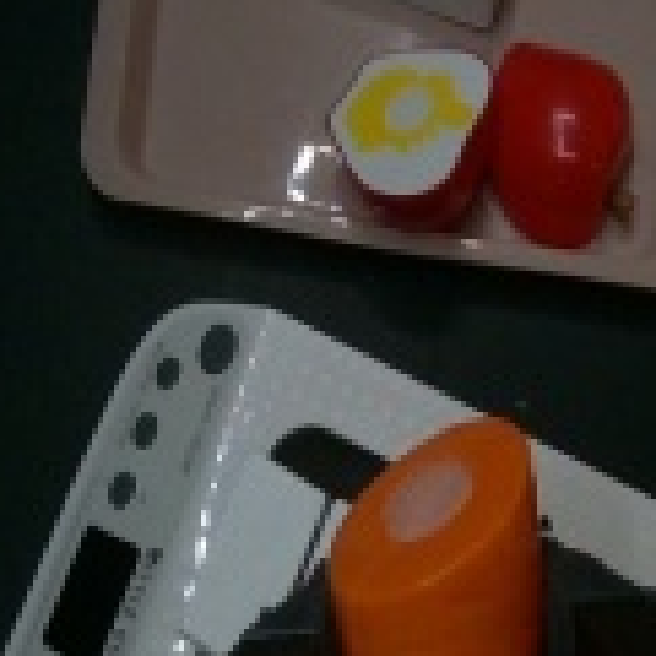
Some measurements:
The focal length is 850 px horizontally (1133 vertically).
(1) Depth to the white scale at (187, 577), please.
[A] 9 inches [B] 15 inches [C] 5 inches [D] 3 inches
Solution: A
(2) Need the farther of the point at (582, 46) and the point at (609, 300) from the camera.
[A] the point at (582, 46) [B] the point at (609, 300)
Solution: A
(3) What's the as-the-crow-flies distance from the point at (105, 452) to the point at (609, 246)?
[A] 7 inches [B] 4 inches
Solution: A
(4) What depth does the camera see the pink tray at (208, 8) at?
[A] 21 inches [B] 13 inches [C] 9 inches
Solution: B
(5) Next, the distance between the pink tray at (208, 8) and the white scale at (187, 577).
[A] 7 inches [B] 4 inches [C] 3 inches
Solution: A
(6) Estimate depth: the point at (105, 452).
[A] 16 inches [B] 6 inches [C] 10 inches [D] 3 inches
Solution: C
(7) How far off is the point at (468, 262) from whoever took this picture?
[A] 6 inches [B] 37 inches [C] 11 inches [D] 20 inches
Solution: C
(8) distance from camera to the point at (176, 181)?
[A] 12 inches [B] 21 inches
Solution: A
